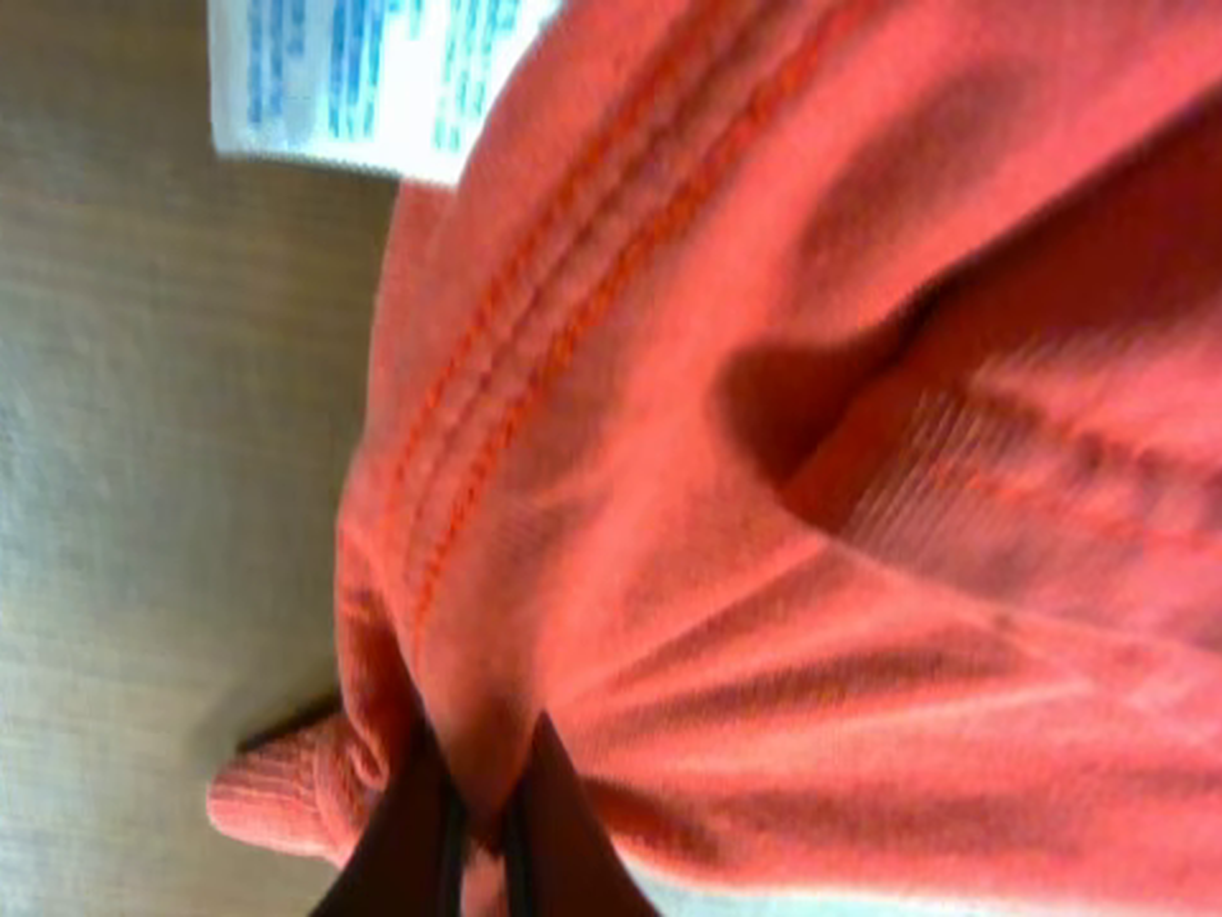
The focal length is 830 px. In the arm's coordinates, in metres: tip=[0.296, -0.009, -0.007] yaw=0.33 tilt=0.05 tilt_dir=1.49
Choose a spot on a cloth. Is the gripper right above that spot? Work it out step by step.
Cloth: pixel (828, 485)
Where the gripper would land: (486, 709)
Error right in the image ≈ 0.034 m
Error up in the image ≈ 0.033 m
Image right, in the arm's axes = (cos(yaw), sin(yaw)) = (cos(0.33), sin(0.33)) = (0.946, 0.324)
Image up, in the arm's axes = (-sin(yaw), cos(yaw)) = (-0.324, 0.946)
Move = error right * image right + error up * image up = 0.034 * (0.946, 0.324) + 0.033 * (-0.324, 0.946) = (0.021, 0.042) m
New position = tip + move = (0.296, -0.009) + (0.021, 0.042) = (0.317, 0.033) m
Distance to move = sqrt(0.021^2 + 0.042^2) = 0.047 m
Lined up (within 0.02 m)? 0.047 >= 0.02, so no
